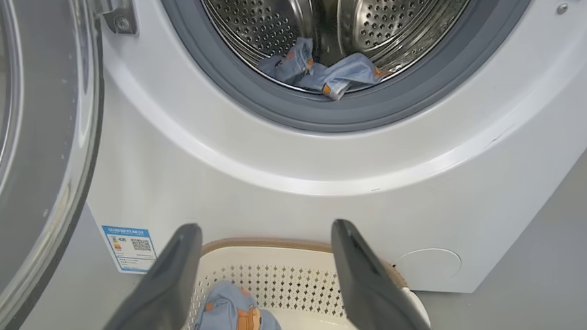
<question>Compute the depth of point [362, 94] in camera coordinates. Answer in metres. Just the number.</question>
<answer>0.37</answer>
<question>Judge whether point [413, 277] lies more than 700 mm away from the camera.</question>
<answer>no</answer>
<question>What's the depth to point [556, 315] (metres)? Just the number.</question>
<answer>0.55</answer>
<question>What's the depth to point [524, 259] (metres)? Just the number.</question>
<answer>0.64</answer>
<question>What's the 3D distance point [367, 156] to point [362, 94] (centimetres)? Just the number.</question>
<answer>7</answer>
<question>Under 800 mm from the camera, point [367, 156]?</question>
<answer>yes</answer>
